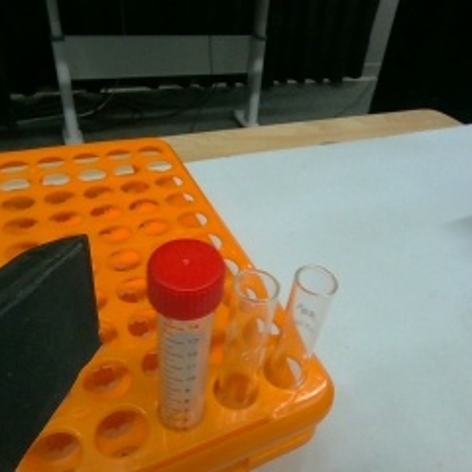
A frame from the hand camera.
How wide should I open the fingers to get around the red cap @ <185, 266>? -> approx. 1.9 cm
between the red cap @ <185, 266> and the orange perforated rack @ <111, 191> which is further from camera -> the orange perforated rack
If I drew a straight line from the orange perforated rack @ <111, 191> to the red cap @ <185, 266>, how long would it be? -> approx. 18.1 cm
